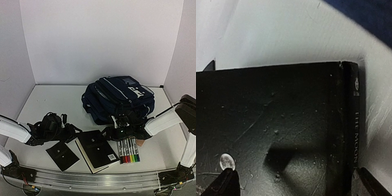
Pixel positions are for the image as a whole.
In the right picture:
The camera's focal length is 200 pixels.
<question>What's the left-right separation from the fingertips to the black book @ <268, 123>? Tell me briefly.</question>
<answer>Just about 2.0 cm left.</answer>
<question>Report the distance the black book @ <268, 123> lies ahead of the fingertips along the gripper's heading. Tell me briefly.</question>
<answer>Around 2.7 cm forward.</answer>
